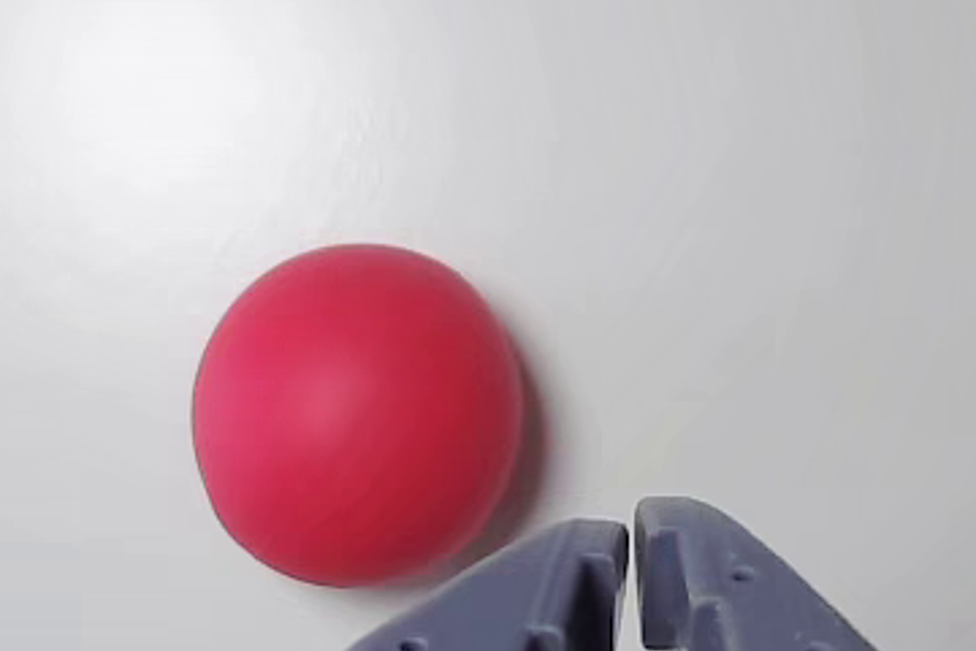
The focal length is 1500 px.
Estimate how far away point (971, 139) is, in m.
0.303
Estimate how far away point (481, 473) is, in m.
0.247
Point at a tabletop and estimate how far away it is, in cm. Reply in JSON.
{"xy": [866, 28], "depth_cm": 30.5}
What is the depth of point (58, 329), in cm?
29.5
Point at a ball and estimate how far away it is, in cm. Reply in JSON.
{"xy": [361, 416], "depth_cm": 23.3}
